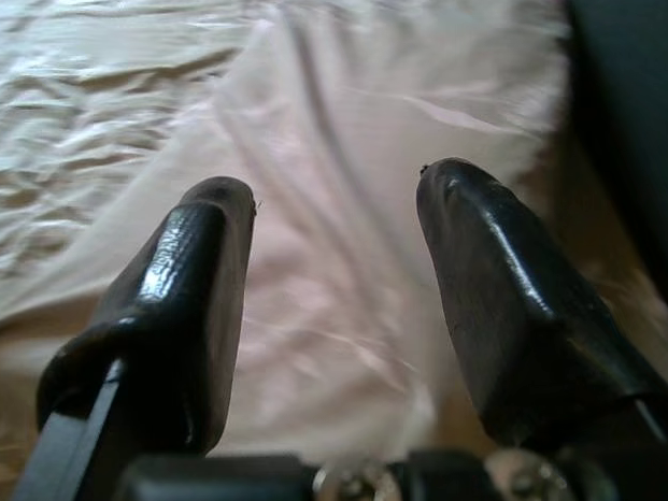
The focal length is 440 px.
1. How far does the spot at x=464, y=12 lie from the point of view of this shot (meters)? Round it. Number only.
0.43
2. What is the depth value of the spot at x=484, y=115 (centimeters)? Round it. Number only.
34
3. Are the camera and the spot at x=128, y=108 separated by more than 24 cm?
Yes
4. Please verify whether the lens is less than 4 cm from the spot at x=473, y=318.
No
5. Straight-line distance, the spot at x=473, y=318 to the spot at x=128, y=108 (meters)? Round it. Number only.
0.64
